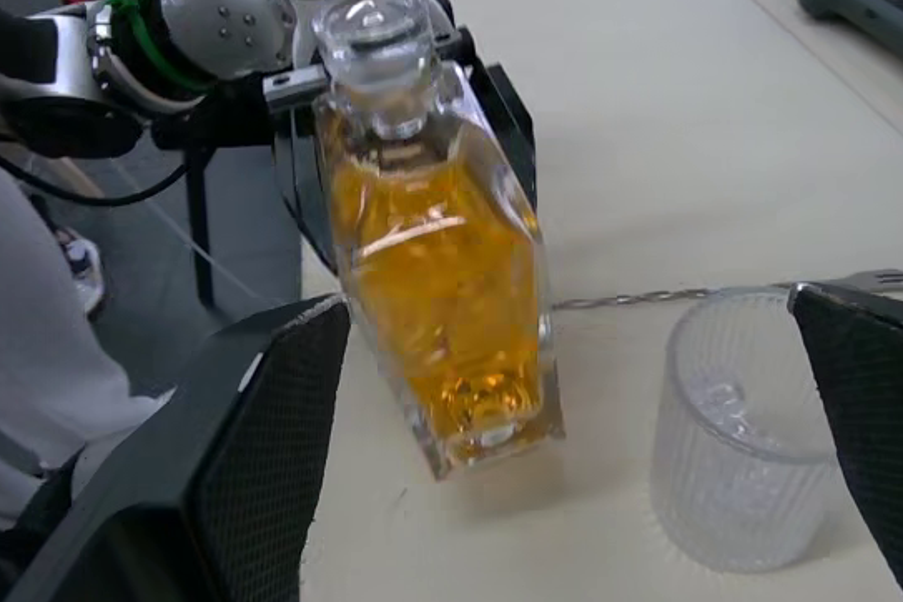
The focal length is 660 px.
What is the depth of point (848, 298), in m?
0.09
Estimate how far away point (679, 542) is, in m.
0.26
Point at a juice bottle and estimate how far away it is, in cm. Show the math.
Location: (438, 246)
Edges: (338, 257), (521, 190)
Apparent size = sqrt((521 - 338)**2 + (257 - 190)**2) = 195 px
True size ~ 5.1 cm
Depth = focal length * true size / apparent size = 660 * 5.1 / 195 = 17.3 cm
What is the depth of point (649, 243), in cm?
37.4
